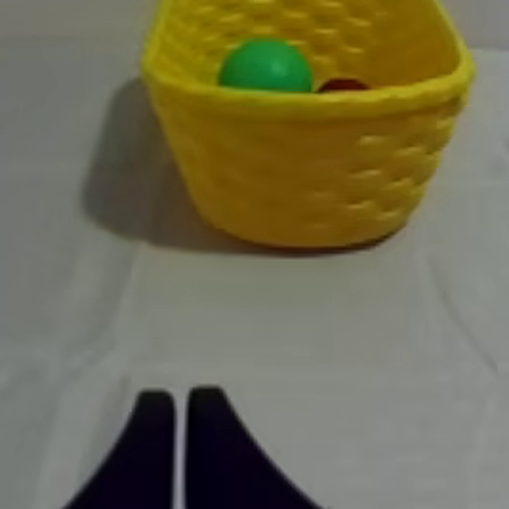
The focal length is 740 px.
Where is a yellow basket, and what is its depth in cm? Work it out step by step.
Position in the image: (305, 164)
Edge pixels: (153, 100), (464, 100)
Span in the image = 464 - 153 = 311 px
Actual span ≈ 16.8 cm
Depth = focal length · actual span / span in the image = 740 · 16.8 / 311 = 40.0 cm
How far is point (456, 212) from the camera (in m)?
0.442
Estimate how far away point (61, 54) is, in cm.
68.7
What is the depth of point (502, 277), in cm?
38.8
